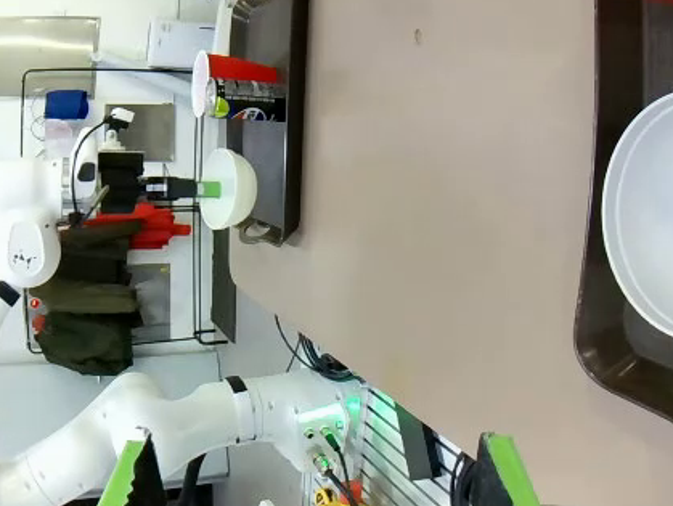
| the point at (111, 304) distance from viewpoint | 151 inches |
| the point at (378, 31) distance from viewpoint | 23 inches |
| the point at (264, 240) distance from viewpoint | 32 inches |
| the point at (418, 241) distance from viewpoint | 21 inches |
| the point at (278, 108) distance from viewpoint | 31 inches |
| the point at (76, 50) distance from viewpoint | 130 inches |
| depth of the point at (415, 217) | 21 inches |
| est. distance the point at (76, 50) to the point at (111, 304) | 69 inches |
